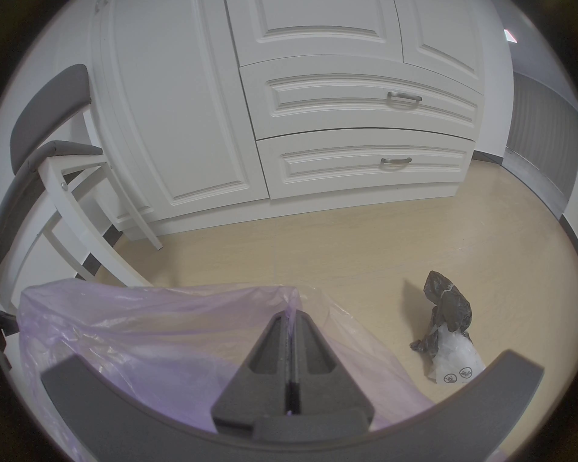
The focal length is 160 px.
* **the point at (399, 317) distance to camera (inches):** 10.0
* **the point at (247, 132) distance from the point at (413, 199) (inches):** 24.4
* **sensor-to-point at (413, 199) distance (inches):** 20.0
